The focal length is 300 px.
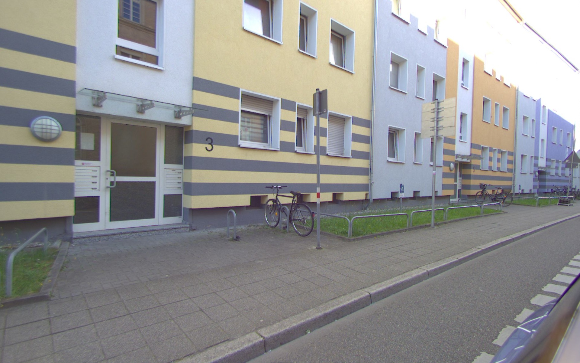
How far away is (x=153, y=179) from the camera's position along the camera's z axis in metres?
6.42

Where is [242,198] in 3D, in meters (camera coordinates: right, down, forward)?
(-1.08, 0.48, 7.40)

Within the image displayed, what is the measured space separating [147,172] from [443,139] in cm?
1342

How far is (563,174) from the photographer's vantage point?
1079 inches

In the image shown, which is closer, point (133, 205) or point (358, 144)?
point (133, 205)

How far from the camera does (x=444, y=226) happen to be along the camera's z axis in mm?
8403

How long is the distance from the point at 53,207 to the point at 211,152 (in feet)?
9.90

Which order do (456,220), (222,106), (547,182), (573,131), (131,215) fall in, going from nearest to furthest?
(131,215), (222,106), (456,220), (547,182), (573,131)

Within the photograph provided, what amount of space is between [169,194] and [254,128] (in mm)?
2814

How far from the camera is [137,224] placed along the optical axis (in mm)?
6240

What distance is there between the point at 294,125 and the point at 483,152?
14.2 m

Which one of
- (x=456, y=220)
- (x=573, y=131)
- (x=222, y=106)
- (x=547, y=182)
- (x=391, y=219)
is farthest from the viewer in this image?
(x=573, y=131)

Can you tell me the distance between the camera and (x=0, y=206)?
14.9 ft

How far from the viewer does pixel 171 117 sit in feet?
20.6

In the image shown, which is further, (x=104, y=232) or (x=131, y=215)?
(x=131, y=215)

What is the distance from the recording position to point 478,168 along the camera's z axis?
16967 millimetres

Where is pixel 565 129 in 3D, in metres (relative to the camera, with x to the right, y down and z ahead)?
(25.67, -4.29, 27.57)

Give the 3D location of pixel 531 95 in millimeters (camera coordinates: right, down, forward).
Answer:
(18202, -5885, 22270)

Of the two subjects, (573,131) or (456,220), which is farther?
(573,131)

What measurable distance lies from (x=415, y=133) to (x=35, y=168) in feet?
41.0

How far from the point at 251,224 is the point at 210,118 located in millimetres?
2647

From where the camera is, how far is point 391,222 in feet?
26.0

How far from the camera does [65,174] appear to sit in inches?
199
